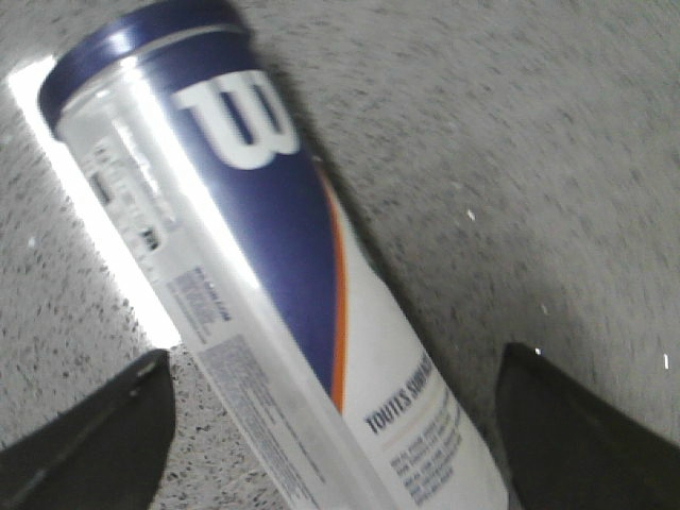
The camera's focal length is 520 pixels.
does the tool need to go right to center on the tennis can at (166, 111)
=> nope
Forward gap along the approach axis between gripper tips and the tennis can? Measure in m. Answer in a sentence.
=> It's 0.056 meters.
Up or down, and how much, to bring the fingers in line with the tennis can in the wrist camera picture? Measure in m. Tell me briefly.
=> Estimate: 0.054 meters up.
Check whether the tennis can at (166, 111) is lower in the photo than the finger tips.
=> Nope.
